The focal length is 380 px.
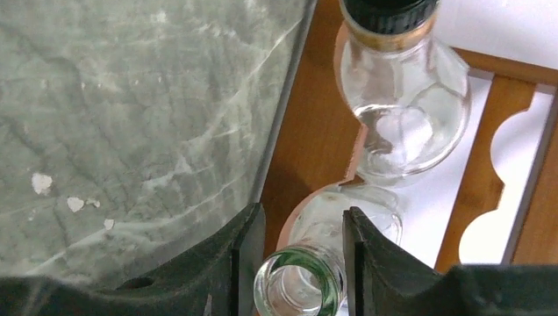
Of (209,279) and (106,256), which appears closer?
(209,279)

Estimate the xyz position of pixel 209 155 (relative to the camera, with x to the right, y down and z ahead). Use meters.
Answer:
(-0.024, -0.001, 0.136)

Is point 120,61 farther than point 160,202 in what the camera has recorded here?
No

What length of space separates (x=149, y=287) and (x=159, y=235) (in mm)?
51

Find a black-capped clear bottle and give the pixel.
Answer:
(400, 61)

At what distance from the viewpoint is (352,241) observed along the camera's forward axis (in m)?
0.103

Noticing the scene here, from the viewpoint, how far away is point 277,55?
0.166 m

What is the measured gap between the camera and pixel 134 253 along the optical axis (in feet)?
0.372

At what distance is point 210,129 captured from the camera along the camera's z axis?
132mm

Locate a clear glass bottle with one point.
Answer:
(300, 286)

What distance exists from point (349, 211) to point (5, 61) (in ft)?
0.334

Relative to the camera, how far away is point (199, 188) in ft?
0.449

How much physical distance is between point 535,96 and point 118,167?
15.10 inches

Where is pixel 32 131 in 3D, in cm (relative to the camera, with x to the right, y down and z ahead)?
(-4.5, -0.5, 7.5)

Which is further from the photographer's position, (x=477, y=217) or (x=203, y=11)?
(x=477, y=217)

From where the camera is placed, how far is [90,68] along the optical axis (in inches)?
3.24

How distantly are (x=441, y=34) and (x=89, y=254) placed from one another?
1.179 feet

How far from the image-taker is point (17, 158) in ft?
0.241

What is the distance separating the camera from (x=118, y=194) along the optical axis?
100 millimetres
